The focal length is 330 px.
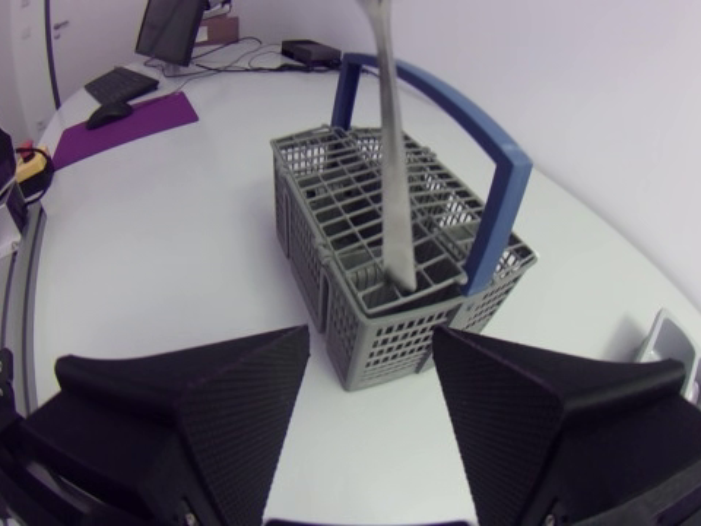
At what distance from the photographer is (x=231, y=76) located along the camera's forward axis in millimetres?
808

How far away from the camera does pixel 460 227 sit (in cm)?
23.1

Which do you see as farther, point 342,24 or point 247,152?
point 342,24

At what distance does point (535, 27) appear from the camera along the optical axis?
0.46m

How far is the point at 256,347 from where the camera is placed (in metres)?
0.08

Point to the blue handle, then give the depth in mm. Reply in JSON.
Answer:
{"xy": [498, 152], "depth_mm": 136}

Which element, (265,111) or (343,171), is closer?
(343,171)

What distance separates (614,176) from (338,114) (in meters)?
0.54

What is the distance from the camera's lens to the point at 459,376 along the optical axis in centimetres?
9.0

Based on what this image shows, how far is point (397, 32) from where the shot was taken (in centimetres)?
76.3

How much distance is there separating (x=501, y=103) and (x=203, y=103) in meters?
0.68

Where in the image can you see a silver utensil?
[392,162]

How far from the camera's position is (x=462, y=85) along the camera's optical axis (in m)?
0.68

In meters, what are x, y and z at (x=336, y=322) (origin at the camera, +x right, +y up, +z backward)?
(-0.010, -0.040, -0.224)

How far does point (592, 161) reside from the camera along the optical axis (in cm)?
49.8

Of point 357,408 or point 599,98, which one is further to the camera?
point 599,98

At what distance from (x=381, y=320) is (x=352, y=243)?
5.9 centimetres

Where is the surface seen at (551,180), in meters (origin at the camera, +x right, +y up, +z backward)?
(0.422, 0.171, -0.593)

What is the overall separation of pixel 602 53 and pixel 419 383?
2.071 ft
